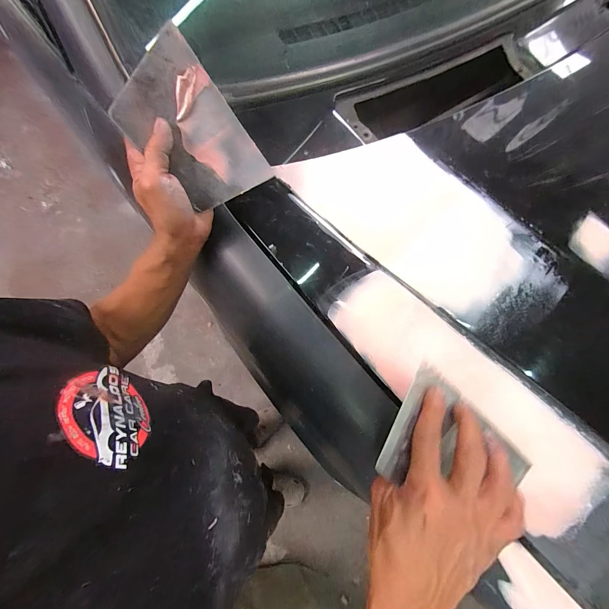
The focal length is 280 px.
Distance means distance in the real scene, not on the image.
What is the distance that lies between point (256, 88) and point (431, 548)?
49.2cm

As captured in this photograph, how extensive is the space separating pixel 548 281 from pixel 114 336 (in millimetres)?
544

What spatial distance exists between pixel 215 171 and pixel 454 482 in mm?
347

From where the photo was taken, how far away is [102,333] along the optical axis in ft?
1.197

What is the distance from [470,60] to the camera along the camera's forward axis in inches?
16.93

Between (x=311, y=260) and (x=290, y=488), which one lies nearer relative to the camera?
(x=311, y=260)

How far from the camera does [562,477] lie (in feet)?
0.996

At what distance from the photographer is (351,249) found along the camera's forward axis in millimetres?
337

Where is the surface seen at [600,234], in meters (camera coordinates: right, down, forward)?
(0.376, -0.089, 0.348)

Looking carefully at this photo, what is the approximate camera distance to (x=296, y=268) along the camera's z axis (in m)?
0.331

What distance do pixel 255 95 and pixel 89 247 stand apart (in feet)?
5.758

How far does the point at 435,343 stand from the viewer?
12.61 inches

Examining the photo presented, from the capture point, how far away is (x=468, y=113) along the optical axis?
0.385 metres

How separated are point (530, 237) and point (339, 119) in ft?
0.949

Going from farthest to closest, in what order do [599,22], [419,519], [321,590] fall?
[321,590] > [599,22] > [419,519]

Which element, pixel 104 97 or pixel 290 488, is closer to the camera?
pixel 104 97

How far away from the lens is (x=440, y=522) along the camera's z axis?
0.639 feet

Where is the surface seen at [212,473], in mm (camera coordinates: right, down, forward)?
(-99, 183, 311)

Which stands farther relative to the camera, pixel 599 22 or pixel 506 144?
pixel 599 22

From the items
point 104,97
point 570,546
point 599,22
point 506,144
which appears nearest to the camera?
point 570,546

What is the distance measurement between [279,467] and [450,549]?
114.9 centimetres

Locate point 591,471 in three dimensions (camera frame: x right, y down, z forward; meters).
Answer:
(0.317, 0.184, 0.308)

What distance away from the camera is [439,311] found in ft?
1.060
